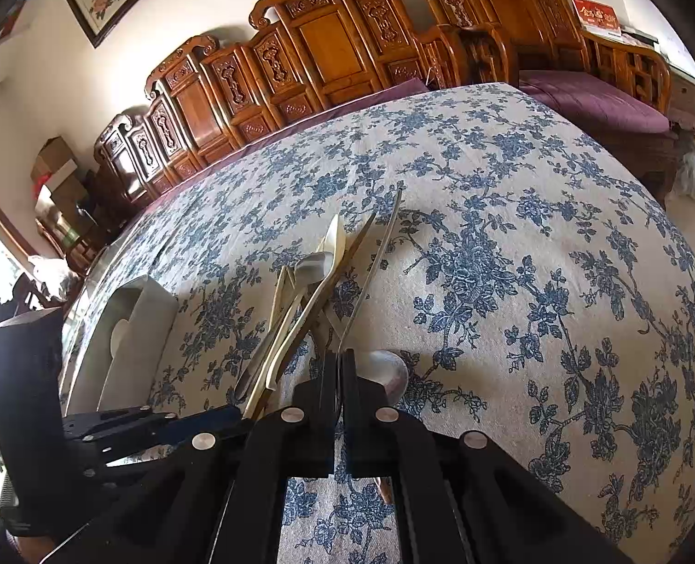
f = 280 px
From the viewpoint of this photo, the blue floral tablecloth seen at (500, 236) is 19.2 centimeters away.
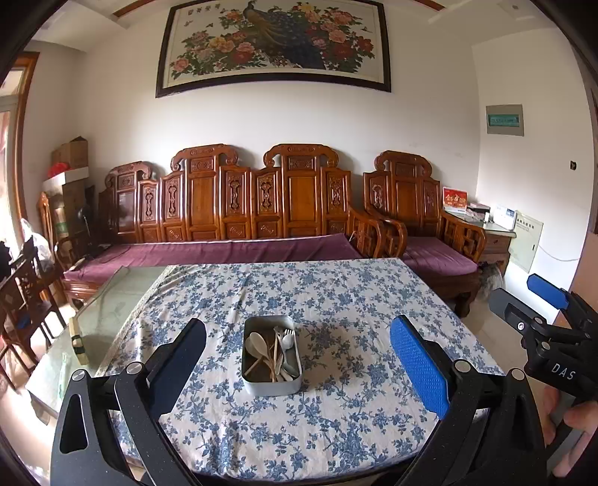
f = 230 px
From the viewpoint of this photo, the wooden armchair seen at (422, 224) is 162.6 centimeters away.
